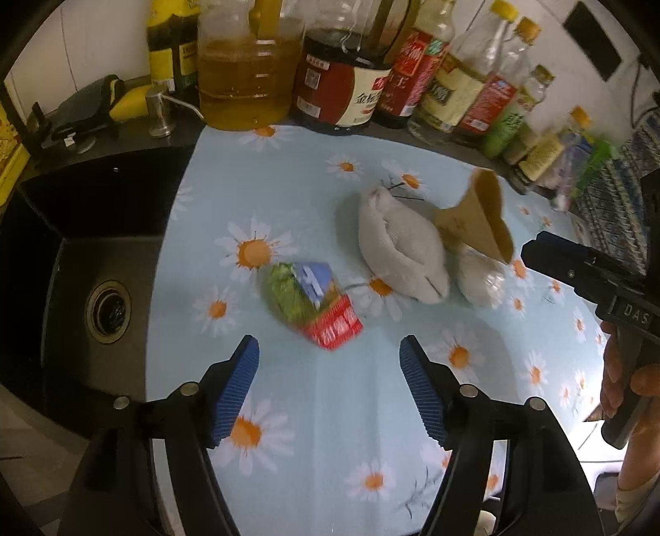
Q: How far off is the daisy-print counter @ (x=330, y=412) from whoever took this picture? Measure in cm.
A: Roughly 16cm from the viewpoint.
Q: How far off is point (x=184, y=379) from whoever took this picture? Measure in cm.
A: Roughly 15cm from the viewpoint.
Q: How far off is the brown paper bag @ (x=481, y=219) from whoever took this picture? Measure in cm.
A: Roughly 17cm from the viewpoint.
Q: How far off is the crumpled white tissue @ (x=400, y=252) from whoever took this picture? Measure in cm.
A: Roughly 17cm from the viewpoint.
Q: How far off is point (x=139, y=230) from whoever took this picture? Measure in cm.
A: Roughly 34cm from the viewpoint.
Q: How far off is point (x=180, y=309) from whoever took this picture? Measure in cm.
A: Roughly 16cm from the viewpoint.
